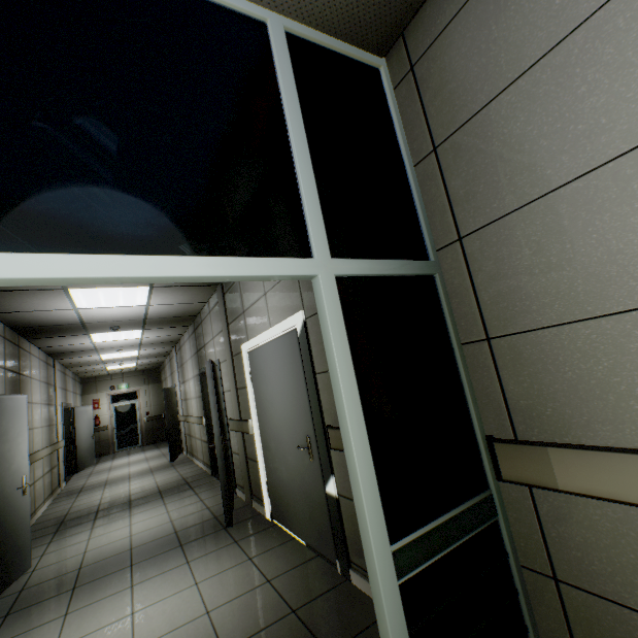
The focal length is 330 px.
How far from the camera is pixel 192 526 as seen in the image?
433 centimetres

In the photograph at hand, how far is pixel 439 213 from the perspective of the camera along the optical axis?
166 cm

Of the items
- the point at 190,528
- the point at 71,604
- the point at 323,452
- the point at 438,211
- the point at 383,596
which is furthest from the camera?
the point at 190,528

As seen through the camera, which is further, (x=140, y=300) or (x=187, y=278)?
(x=140, y=300)

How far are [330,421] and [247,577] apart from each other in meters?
1.61

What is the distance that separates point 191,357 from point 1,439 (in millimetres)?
4406

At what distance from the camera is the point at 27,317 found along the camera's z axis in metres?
5.08

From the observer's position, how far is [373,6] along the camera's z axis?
159 cm

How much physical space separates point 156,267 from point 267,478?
146 inches

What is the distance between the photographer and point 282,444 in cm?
357

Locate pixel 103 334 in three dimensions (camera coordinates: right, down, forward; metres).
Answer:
(-4.62, 0.33, 7.03)

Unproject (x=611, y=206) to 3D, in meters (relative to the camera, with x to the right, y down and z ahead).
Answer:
(0.96, -0.37, 1.09)

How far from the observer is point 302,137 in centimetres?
143

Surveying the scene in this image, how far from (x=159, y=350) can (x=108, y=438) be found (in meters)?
6.33

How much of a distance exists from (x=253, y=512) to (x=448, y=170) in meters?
4.57

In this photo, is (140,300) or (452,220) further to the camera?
(140,300)

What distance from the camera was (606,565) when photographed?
1190mm

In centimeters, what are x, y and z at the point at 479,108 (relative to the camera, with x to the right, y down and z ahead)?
(70, -92, 144)

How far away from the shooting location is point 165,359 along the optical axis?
12811 mm

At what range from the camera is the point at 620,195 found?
1.07 meters

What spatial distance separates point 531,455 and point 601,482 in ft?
0.73

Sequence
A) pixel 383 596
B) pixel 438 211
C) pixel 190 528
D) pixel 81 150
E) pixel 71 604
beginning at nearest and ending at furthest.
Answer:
pixel 81 150 < pixel 383 596 < pixel 438 211 < pixel 71 604 < pixel 190 528

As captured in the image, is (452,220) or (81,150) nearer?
(81,150)
